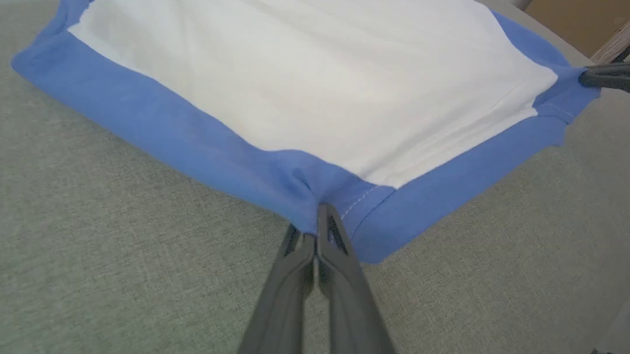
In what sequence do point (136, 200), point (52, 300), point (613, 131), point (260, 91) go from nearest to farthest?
point (52, 300)
point (136, 200)
point (260, 91)
point (613, 131)

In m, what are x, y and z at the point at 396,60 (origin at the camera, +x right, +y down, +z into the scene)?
(0.063, -0.091, 0.217)

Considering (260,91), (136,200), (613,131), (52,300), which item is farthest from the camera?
(613,131)

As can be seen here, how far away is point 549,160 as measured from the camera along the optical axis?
0.23 metres

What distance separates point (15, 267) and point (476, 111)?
10.63 inches

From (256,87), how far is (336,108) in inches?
2.11

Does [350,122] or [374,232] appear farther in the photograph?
[350,122]

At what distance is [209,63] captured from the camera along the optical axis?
189mm

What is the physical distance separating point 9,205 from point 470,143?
262 millimetres

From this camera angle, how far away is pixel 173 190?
16.2cm

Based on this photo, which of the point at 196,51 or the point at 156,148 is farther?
the point at 196,51

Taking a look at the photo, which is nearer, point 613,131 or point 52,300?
point 52,300

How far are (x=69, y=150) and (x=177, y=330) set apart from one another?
12.3 cm

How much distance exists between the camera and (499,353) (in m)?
0.15

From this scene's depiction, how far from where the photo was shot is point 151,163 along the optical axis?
17.0cm

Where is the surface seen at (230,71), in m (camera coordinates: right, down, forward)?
(-0.056, -0.070, 0.189)

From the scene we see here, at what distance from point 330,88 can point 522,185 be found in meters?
0.17

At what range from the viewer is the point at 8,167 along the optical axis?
0.16m

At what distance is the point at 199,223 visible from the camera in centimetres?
15.6

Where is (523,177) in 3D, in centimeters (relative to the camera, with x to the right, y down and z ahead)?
(16.5, 0.1, 21.8)

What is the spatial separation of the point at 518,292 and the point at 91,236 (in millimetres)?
244

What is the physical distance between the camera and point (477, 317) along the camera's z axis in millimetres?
160

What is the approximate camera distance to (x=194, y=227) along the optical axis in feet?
0.51
